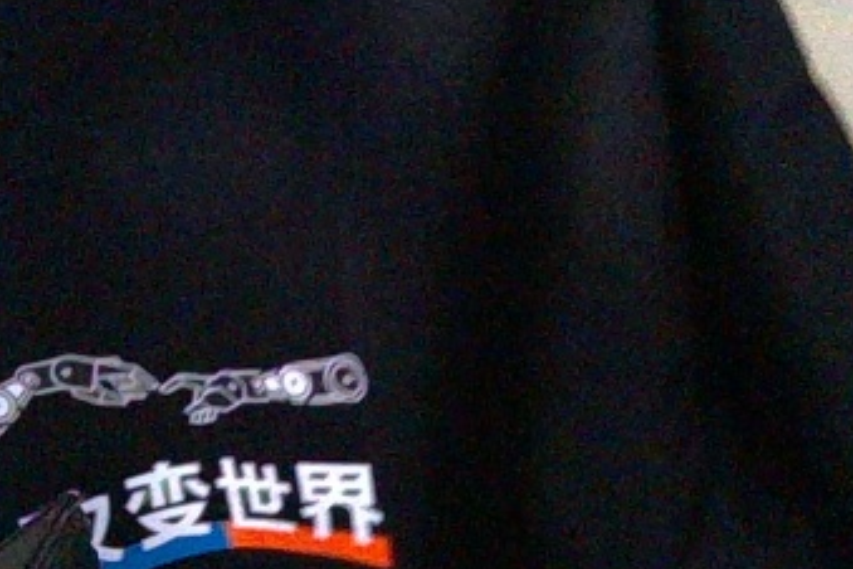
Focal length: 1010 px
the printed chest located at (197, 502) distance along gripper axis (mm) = 166
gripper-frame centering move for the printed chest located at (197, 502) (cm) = 7.3 left / 14.9 down
